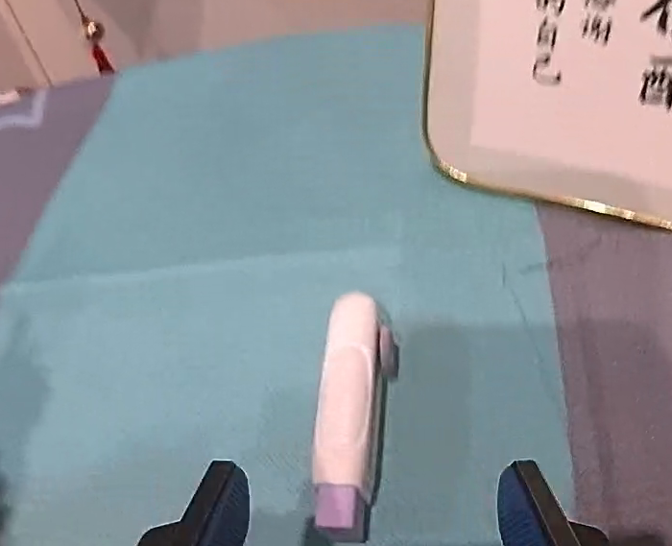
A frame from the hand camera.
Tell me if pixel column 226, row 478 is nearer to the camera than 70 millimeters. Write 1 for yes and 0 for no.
0
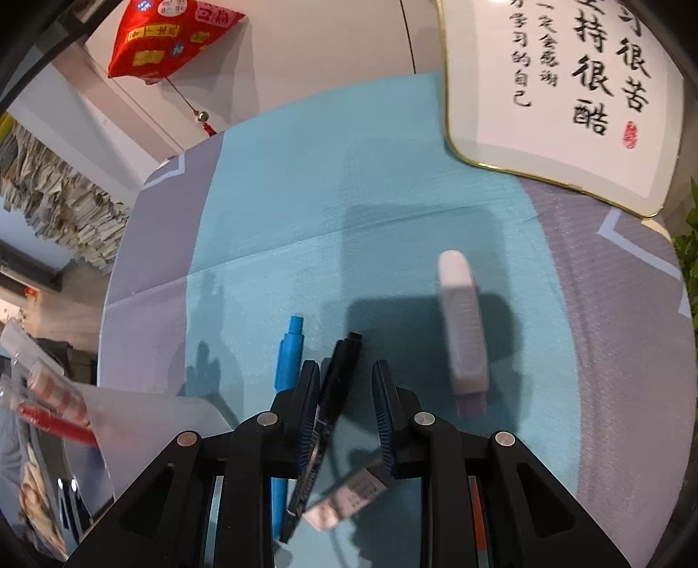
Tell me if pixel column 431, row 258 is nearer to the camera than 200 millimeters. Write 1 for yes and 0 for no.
1
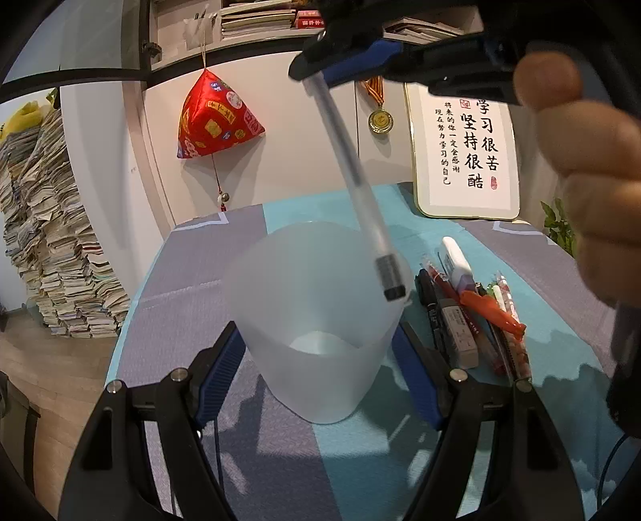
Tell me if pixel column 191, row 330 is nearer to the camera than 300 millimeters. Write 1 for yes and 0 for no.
1
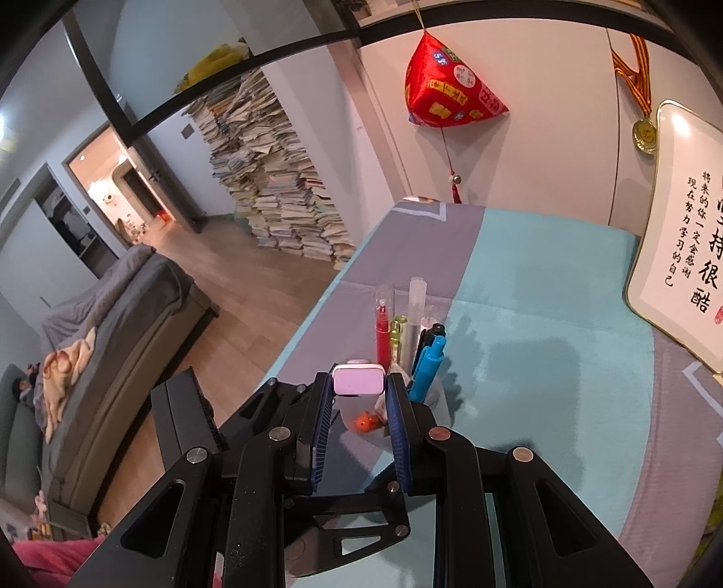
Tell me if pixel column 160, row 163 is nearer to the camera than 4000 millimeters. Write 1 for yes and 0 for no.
1
